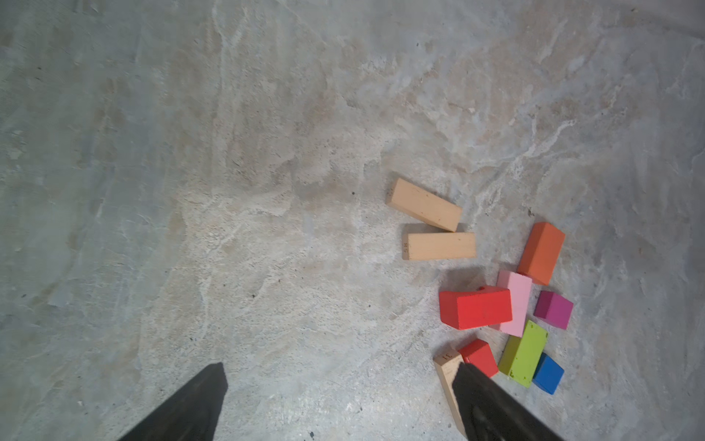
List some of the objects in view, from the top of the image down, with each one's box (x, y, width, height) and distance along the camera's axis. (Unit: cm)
1. natural wooden block: [387, 178, 75, 54], 24.2 cm
2. orange block: [516, 222, 49, 63], 26.7 cm
3. natural wooden block: [402, 233, 75, 28], 24.5 cm
4. pink block: [491, 270, 41, 67], 26.1 cm
5. red rectangular block: [439, 287, 73, 43], 23.7 cm
6. pink block: [534, 291, 40, 39], 26.8 cm
7. lime green block: [498, 320, 50, 68], 25.8 cm
8. orange block: [458, 339, 41, 38], 24.8 cm
9. natural wooden block: [434, 350, 33, 88], 24.3 cm
10. blue cube: [533, 353, 31, 42], 26.4 cm

